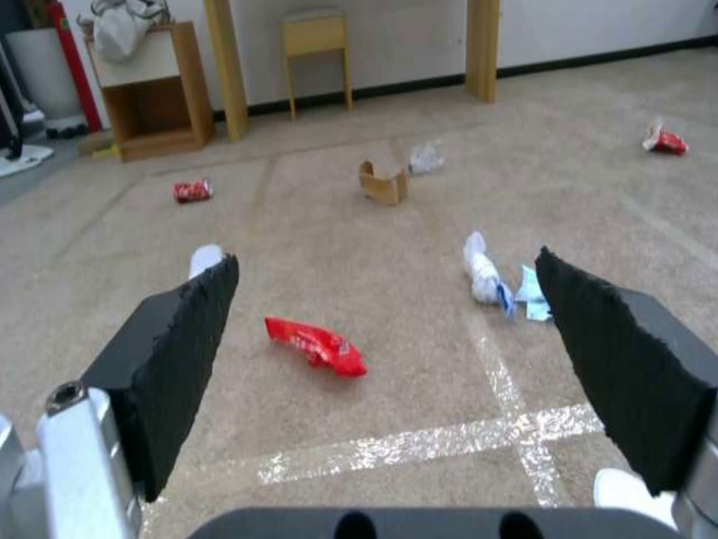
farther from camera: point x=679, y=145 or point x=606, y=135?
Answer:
point x=606, y=135
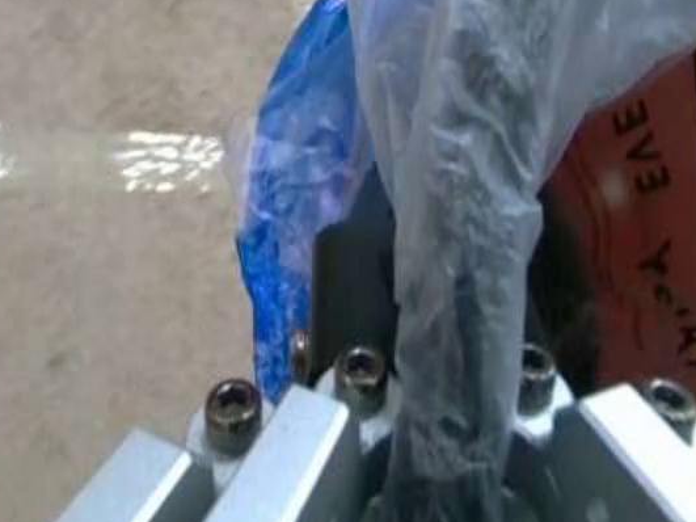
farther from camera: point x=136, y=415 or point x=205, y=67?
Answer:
point x=205, y=67
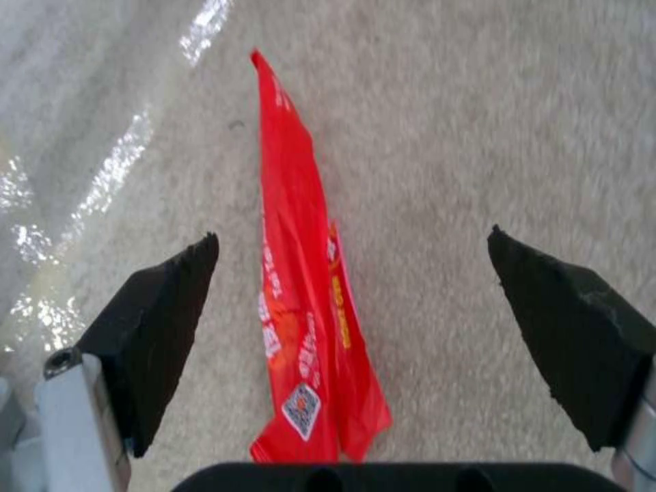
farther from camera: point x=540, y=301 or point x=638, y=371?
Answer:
point x=540, y=301
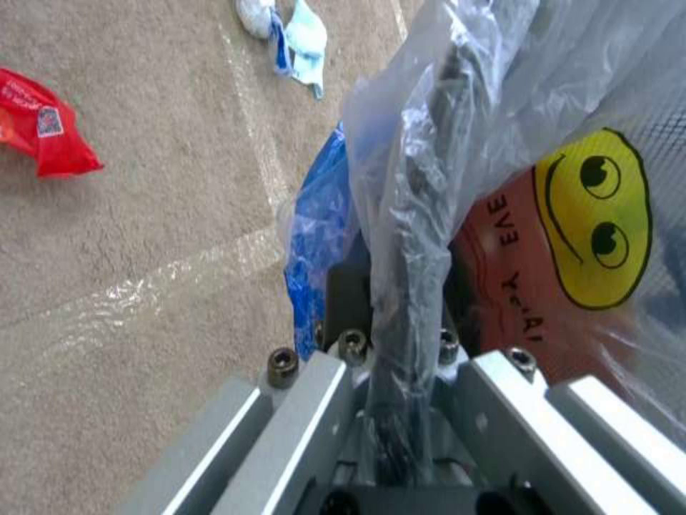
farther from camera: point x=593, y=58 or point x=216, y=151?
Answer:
point x=216, y=151
